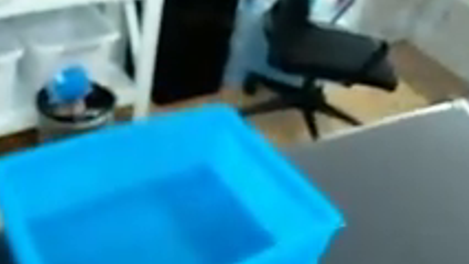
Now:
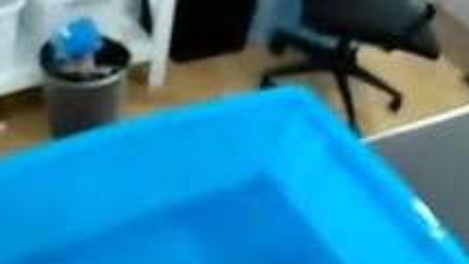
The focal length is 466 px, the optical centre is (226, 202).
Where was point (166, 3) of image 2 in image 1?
[147, 50]
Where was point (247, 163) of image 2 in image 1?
[196, 156]
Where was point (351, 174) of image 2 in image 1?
[258, 156]
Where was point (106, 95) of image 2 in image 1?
hidden
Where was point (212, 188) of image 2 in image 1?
[173, 172]
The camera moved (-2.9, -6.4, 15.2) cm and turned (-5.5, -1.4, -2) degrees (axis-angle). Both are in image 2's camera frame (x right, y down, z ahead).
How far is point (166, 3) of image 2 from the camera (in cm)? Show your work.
In image 1: (147, 50)
Lens distortion: too large to triangulate
Estimated depth ~ 130.4 cm
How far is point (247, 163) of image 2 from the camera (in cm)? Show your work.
In image 1: (196, 156)
Lens distortion: small
With the camera's turn undone = (196, 156) rotated by (5.5, 1.4, 2) degrees = (210, 110)
Parallax in y = 110 - 163 = -53 px
Pixels from centre = 110 - 202 = -92 px
Depth = (focal length * move down - pixels from centre * move ahead) / parallax = (466 * (-6.4) - (-92) * 15.2) / (-53) = (-2982.4 - (-1398.4)) / (-53) = -1584 / (-53) = 29.9 cm
